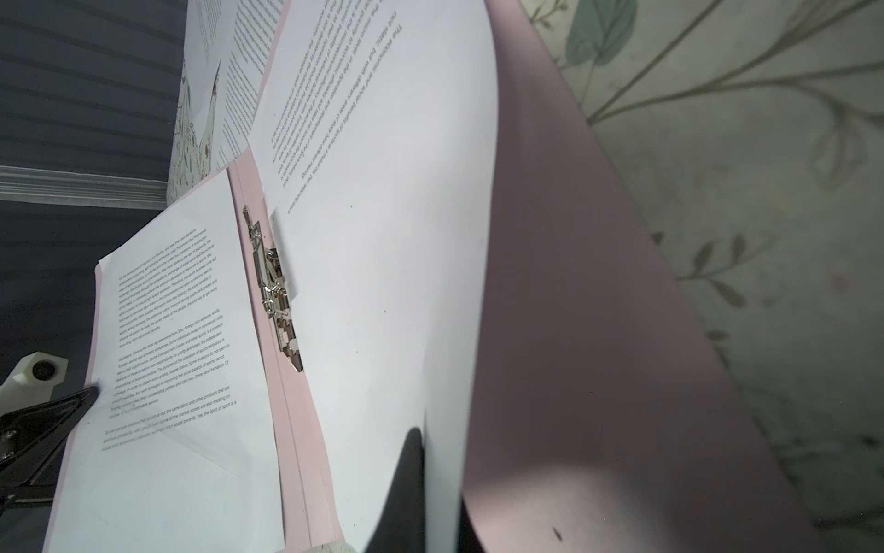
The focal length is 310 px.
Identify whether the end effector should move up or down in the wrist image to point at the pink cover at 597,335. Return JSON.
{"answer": "up"}
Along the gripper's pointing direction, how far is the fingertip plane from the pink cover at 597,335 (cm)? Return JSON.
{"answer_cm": 0.6}
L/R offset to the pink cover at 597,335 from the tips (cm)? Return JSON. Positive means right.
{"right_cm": 4.8}
